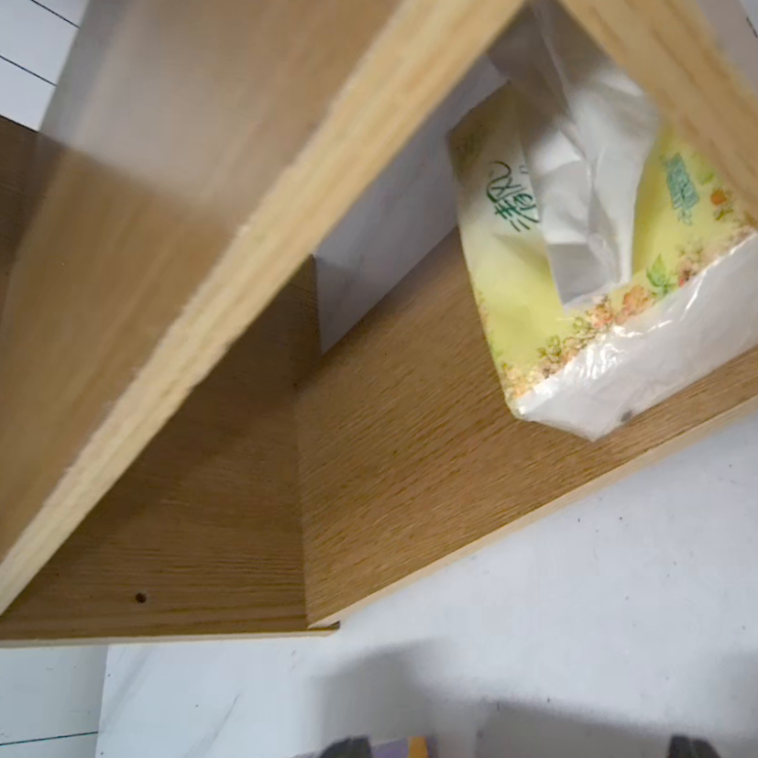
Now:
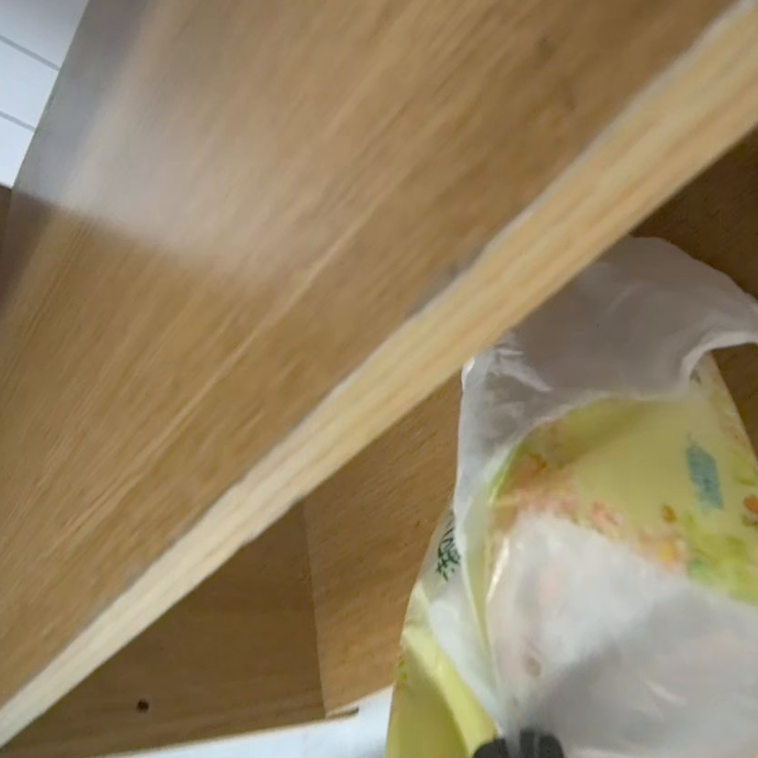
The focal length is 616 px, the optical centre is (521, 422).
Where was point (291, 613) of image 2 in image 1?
[281, 536]
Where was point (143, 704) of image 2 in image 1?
[141, 597]
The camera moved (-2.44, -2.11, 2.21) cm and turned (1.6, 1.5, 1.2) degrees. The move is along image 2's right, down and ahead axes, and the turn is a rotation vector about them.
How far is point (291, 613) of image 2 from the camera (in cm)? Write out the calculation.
Match in image 1: (281, 536)
Lens distortion: small, but non-square pixels can throw off triangulation
Estimated depth ≈ 33.0 cm
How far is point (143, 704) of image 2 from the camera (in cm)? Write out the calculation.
Match in image 1: (141, 597)
Lens distortion: small, but non-square pixels can throw off triangulation
Estimated depth ≈ 26.9 cm
